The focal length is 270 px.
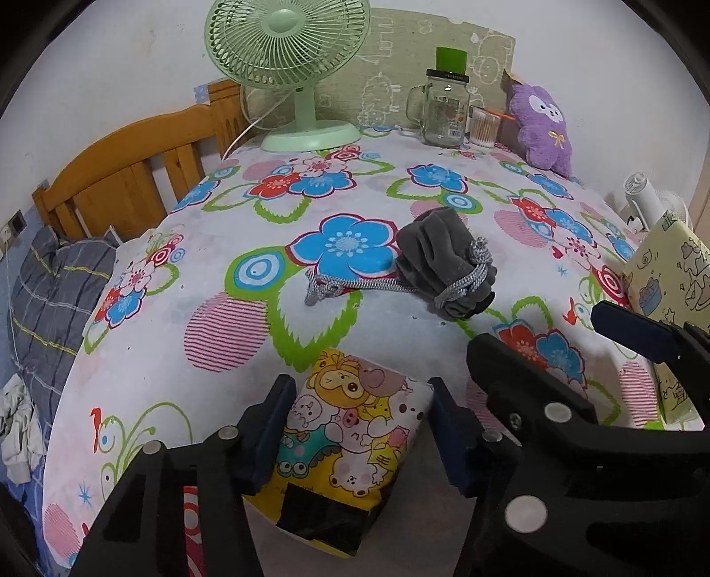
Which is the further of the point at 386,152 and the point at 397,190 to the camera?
the point at 386,152

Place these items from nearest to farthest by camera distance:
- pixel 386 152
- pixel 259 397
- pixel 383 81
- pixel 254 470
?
1. pixel 254 470
2. pixel 259 397
3. pixel 386 152
4. pixel 383 81

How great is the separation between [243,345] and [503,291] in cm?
17.0

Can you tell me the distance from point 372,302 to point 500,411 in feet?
0.35

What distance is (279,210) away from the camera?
0.770ft

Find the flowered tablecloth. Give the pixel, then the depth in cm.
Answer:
(249, 275), 17.7 cm

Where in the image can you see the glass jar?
(446,108)

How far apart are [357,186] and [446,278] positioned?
182 millimetres

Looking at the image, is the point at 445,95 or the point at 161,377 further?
the point at 445,95

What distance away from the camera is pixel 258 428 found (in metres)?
0.08

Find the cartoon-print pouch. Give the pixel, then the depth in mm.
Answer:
(355, 426), 92 mm

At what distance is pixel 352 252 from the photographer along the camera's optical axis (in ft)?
0.63

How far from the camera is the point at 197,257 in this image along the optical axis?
0.19 meters

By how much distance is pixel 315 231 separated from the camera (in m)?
0.21

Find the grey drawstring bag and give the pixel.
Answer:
[443,266]

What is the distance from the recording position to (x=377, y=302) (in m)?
0.16

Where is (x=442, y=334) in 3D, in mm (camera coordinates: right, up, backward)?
(47, -13, -147)

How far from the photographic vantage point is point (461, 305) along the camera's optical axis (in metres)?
0.14

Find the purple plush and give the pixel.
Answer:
(541, 124)

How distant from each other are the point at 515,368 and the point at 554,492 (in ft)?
0.14

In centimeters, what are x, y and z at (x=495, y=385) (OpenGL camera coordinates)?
(4.0, -2.2, -7.0)

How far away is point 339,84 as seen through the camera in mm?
405

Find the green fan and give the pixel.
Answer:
[289,58]
